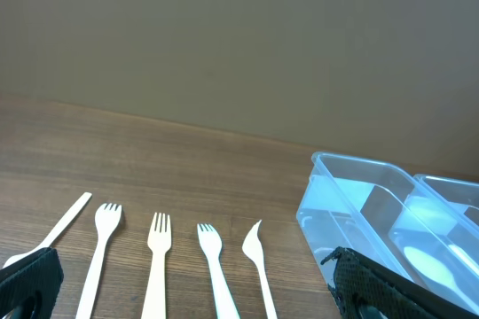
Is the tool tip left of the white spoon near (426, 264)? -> yep
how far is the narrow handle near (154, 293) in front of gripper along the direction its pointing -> Around 11.4 cm forward.
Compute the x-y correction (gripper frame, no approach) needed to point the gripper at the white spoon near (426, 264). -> You'd move 27.8 cm right and 19.6 cm down.
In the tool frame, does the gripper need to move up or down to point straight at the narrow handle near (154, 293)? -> It's down.
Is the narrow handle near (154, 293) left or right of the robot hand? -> Left, that's it.
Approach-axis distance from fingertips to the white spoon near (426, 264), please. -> About 18.7 cm, forward only.
